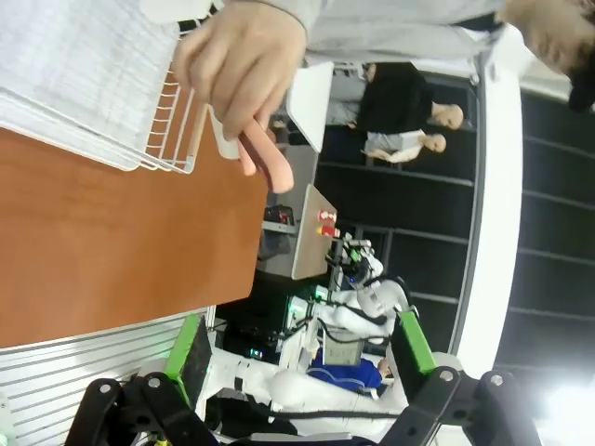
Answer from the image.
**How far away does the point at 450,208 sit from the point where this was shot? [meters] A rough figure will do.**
~4.4 m.

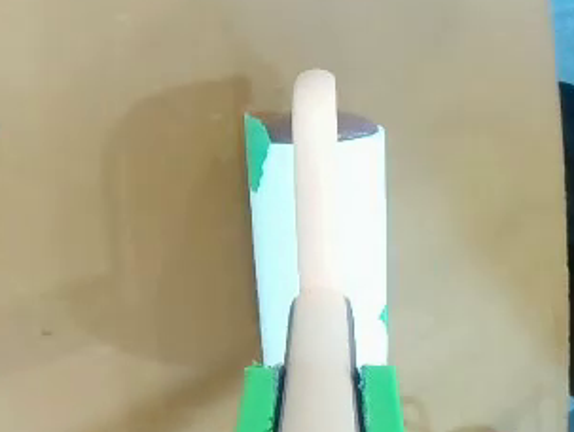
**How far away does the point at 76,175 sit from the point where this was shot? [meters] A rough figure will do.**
~0.2 m.

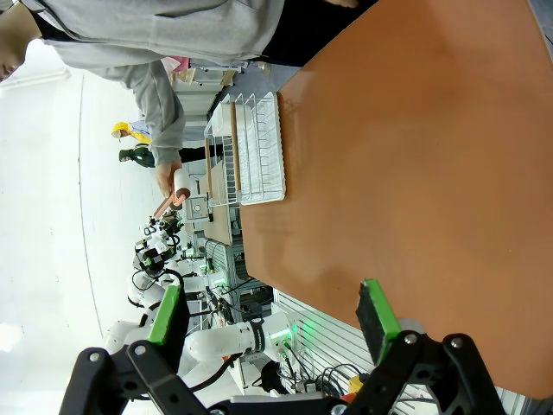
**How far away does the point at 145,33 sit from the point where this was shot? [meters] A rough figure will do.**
~0.6 m.

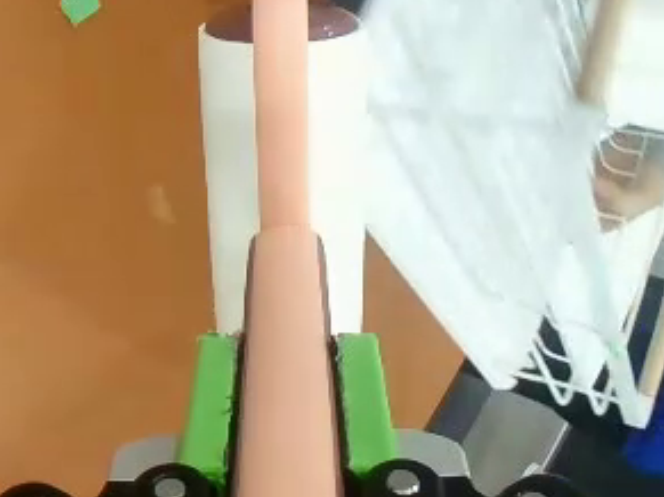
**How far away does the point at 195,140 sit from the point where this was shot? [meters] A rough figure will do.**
~0.6 m.

